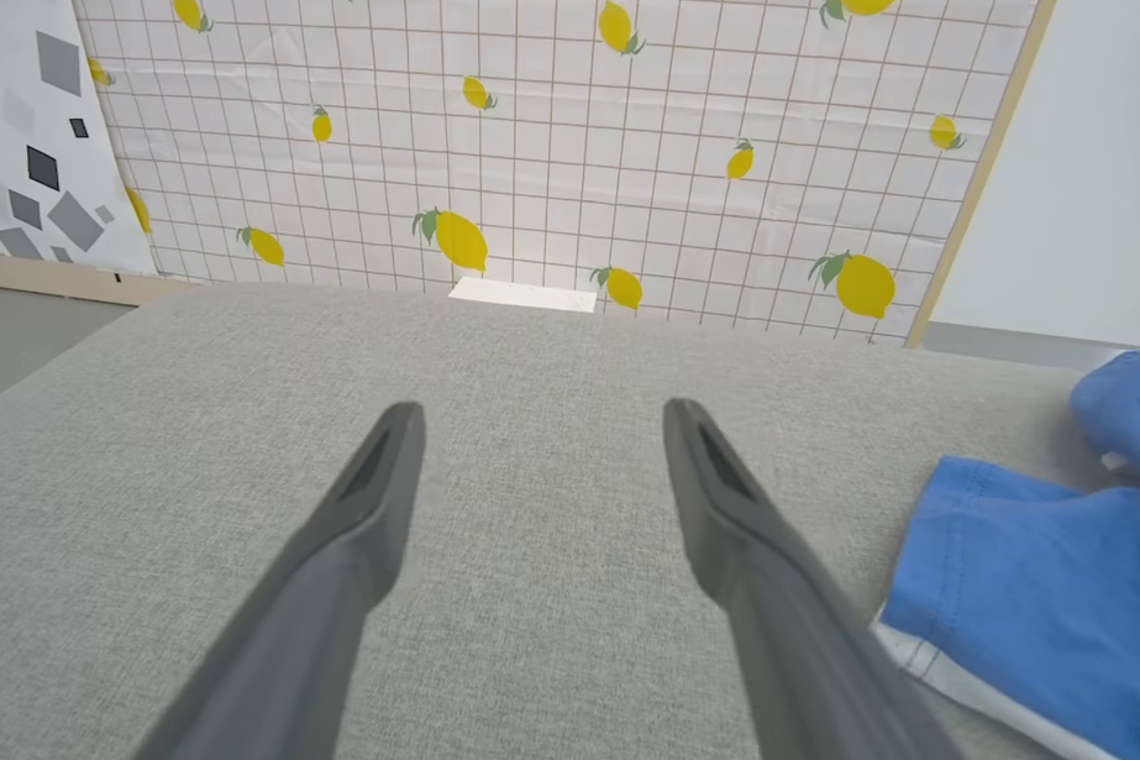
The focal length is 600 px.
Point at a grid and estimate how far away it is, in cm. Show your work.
Location: (532, 114)
Endpoints: (114, 149), (996, 149)
Size in the image = 996 − 114 = 882 px
Real size ≈ 128.3 cm
Distance from the camera = focal length × real size / size in the image = 600 × 128.3 / 882 = 87.3 cm
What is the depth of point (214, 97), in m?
0.891
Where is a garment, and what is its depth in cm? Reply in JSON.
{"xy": [1114, 596], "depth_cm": 18.8}
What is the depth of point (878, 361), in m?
0.371
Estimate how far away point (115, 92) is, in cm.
92.0
